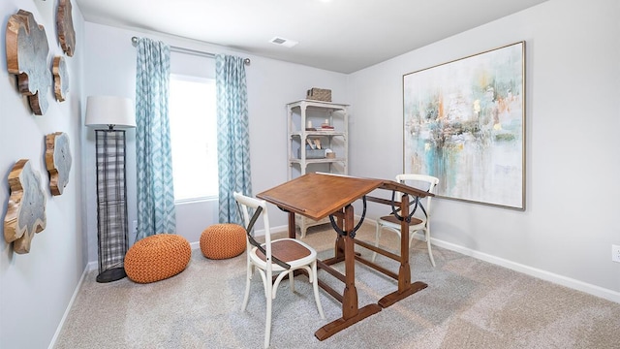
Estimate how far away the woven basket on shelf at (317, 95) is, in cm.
401.6
